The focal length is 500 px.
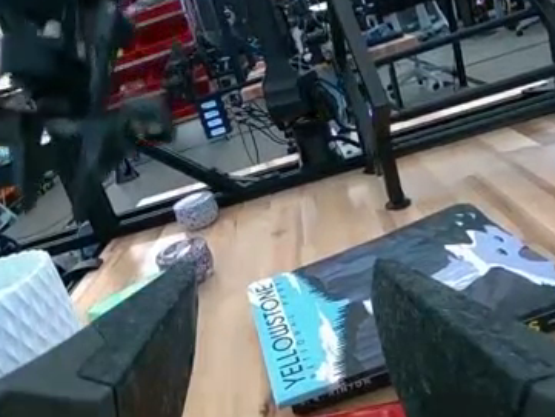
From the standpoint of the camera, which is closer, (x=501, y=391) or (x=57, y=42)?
(x=501, y=391)

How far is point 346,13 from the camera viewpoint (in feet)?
1.81

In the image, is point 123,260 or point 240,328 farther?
point 123,260

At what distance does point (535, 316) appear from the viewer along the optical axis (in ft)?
1.08

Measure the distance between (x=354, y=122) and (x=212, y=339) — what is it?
0.42 metres

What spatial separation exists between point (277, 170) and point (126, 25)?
395mm

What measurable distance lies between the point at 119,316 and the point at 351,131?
708 millimetres

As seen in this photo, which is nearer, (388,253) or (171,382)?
(171,382)

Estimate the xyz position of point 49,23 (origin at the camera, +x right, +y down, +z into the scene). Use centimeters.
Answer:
(-19.4, -15.7, 40.6)

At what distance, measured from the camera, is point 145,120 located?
0.41m

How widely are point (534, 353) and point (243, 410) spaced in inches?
12.45

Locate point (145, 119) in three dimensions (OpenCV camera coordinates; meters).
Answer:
(-0.111, -0.075, 0.407)

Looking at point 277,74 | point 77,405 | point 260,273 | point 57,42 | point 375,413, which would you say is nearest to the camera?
point 77,405

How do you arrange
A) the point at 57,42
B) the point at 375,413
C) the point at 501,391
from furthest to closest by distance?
1. the point at 57,42
2. the point at 375,413
3. the point at 501,391

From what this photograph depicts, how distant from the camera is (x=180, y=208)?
711mm

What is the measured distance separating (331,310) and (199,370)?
0.12 m

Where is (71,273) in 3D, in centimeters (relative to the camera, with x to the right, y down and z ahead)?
(-30.2, 9.4, 70.9)

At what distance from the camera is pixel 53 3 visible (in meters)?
0.40

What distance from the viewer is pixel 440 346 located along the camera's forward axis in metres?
0.08

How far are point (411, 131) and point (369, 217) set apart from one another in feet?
0.87

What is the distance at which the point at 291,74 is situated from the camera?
0.69 metres

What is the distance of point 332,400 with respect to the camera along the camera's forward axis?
323mm

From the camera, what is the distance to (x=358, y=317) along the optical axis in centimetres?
37.2
